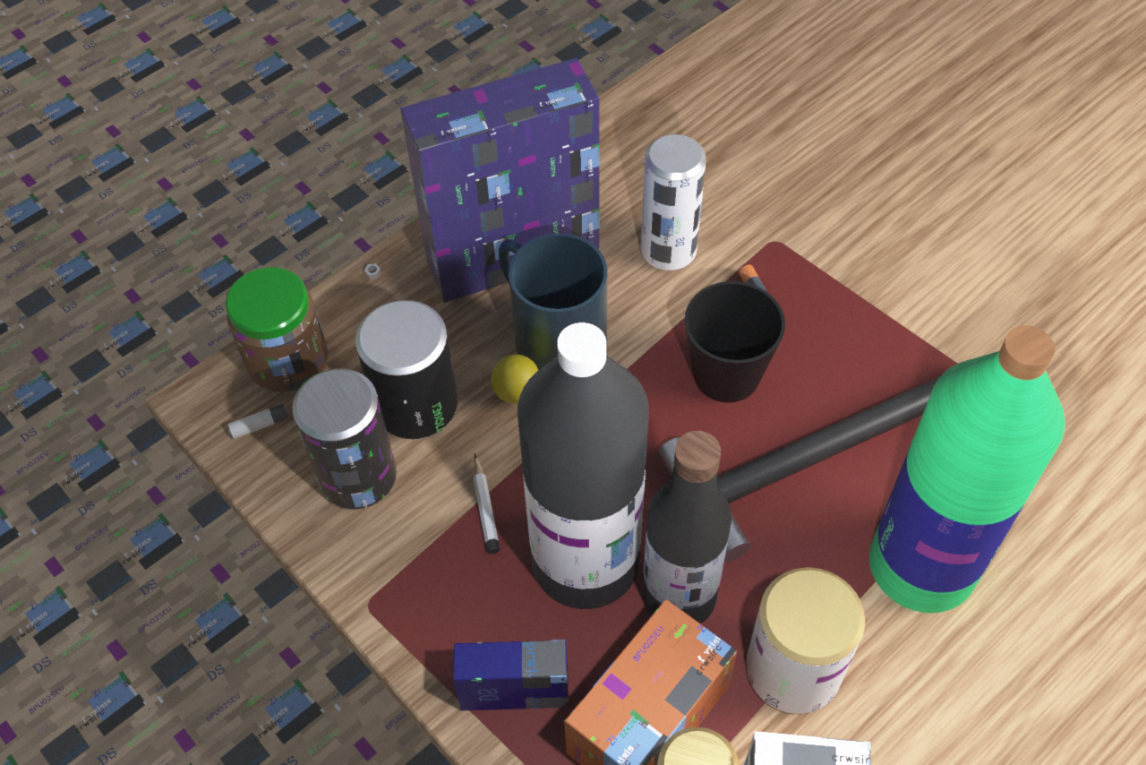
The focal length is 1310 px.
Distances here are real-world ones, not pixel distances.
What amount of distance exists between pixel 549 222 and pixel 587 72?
4.597ft

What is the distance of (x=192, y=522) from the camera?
78.35 inches

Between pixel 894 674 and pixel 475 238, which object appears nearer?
pixel 894 674

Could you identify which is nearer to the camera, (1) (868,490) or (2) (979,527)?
(2) (979,527)

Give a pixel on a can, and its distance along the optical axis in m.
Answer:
(408, 367), 1.043 m

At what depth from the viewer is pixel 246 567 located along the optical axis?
6.391 feet

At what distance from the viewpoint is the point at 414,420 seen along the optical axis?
3.617 ft

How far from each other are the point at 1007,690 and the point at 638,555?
30.0 centimetres

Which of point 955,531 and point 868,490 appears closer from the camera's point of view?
point 955,531

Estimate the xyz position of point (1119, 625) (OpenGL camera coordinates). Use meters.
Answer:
(0.431, -0.192, -1.031)

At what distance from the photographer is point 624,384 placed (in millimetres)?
846

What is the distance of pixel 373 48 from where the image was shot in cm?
254.4

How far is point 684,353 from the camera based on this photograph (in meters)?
1.18

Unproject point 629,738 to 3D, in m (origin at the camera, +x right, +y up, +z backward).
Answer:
(0.040, -0.248, -0.910)

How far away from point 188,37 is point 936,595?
2054 millimetres

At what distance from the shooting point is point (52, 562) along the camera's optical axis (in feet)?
6.42

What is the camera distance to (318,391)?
1.02m

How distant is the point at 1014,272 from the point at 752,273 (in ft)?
0.81
